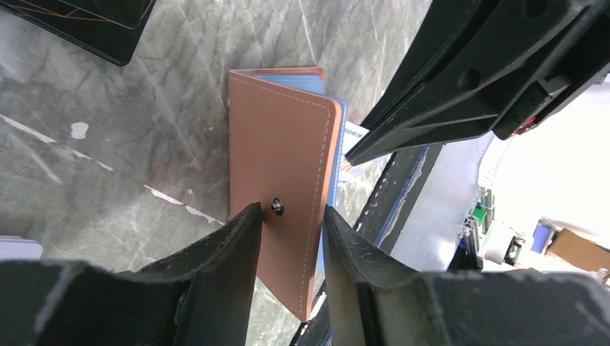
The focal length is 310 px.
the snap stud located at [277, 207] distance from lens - 15 centimetres
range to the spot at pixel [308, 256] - 14 centimetres
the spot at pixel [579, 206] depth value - 170 centimetres
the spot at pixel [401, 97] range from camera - 15 centimetres
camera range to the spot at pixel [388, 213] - 39 centimetres
